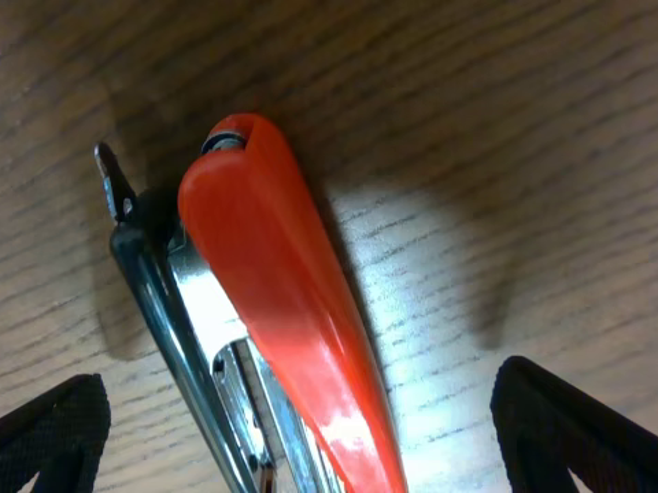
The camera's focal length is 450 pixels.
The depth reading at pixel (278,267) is sixty-three millimetres.
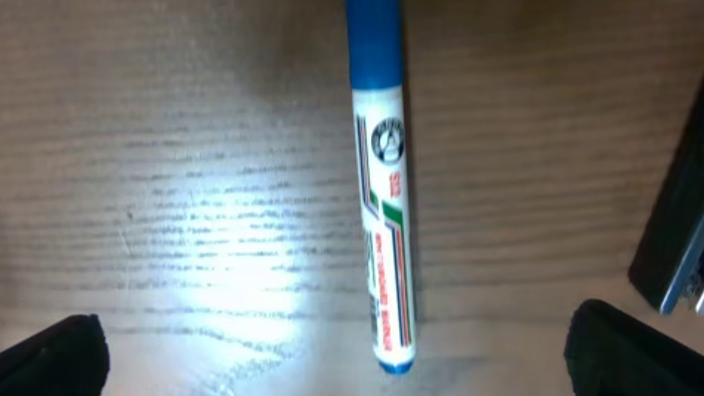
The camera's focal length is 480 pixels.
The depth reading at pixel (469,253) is one hundred seventy-one millimetres.
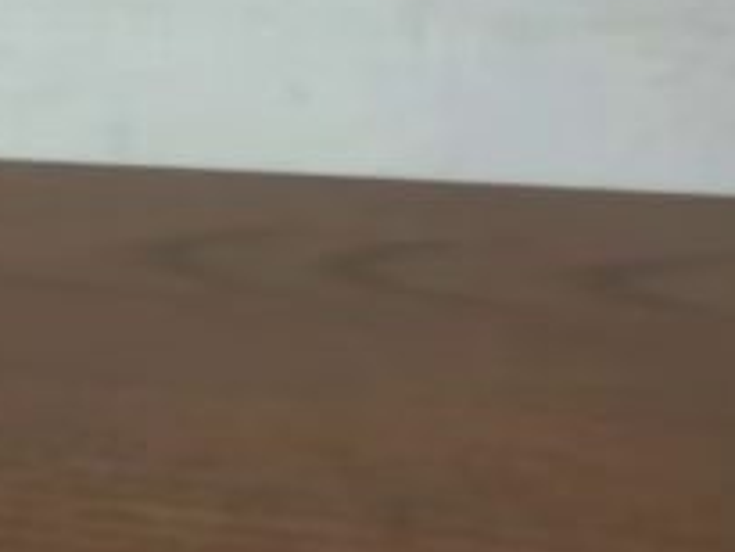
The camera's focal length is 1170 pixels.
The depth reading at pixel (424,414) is four hundred forty-one millimetres.
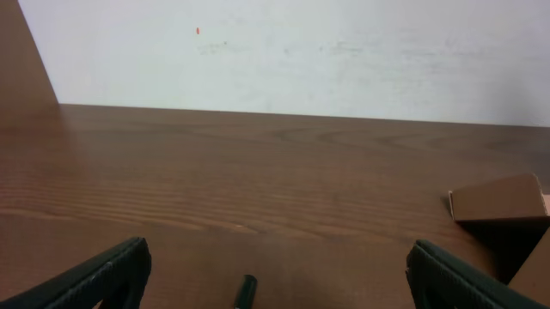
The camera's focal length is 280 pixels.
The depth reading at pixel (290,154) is four hundred seventy-three millimetres.
